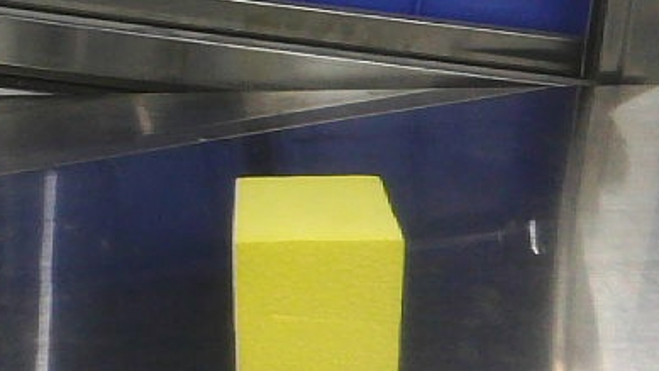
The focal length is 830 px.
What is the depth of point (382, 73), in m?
0.706
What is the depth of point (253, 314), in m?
0.297
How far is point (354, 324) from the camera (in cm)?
29.8
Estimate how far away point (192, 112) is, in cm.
68.5
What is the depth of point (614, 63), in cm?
66.7
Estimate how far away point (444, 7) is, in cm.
72.6
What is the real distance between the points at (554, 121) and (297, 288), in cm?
55.3
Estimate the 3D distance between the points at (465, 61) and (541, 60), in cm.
6.5
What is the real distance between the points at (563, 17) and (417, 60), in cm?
14.3
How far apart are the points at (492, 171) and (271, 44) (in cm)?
24.0
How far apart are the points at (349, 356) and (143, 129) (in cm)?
42.9
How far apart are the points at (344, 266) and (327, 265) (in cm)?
0.6
